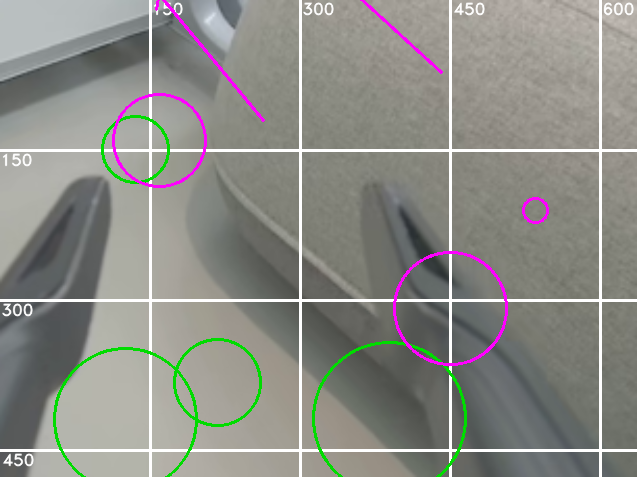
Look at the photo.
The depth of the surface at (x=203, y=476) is 43 centimeters.
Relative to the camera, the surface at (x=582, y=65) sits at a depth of 30 centimeters.
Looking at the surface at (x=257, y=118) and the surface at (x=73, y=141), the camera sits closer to the surface at (x=257, y=118).
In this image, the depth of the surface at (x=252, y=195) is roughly 44 centimeters.
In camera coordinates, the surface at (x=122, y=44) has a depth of 71 centimeters.
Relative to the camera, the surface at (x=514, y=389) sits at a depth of 7 centimeters.
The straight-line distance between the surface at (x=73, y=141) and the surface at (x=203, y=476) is 34 centimeters.
